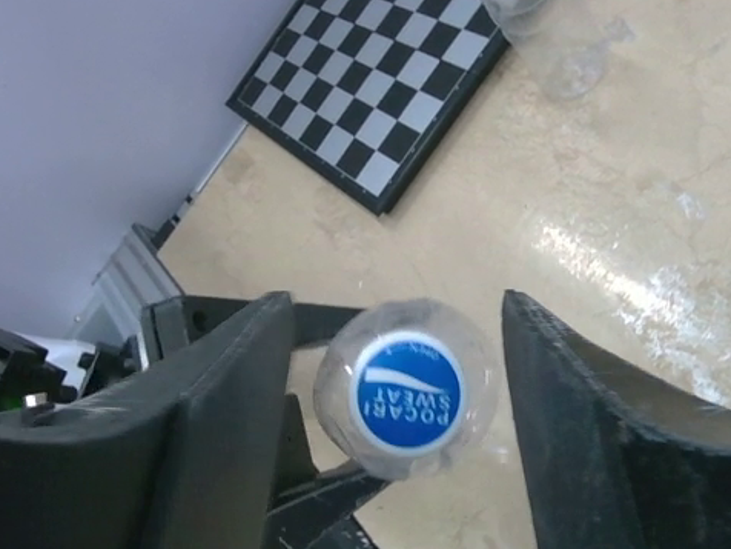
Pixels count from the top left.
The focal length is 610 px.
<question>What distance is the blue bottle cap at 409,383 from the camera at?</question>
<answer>Close to 14.0 centimetres.</answer>
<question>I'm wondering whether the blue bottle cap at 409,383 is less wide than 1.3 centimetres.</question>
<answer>No</answer>
